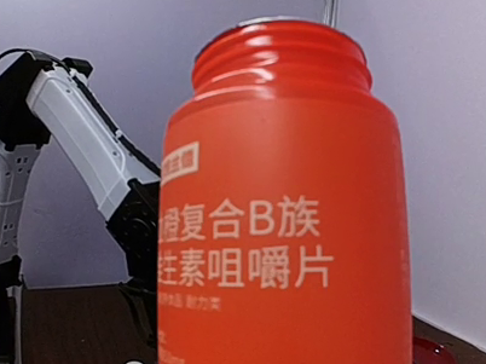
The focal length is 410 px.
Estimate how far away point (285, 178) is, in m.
0.064
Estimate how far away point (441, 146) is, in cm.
76.0
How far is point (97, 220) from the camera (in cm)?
80.1
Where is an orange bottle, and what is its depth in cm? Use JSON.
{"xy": [287, 311], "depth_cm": 5.9}
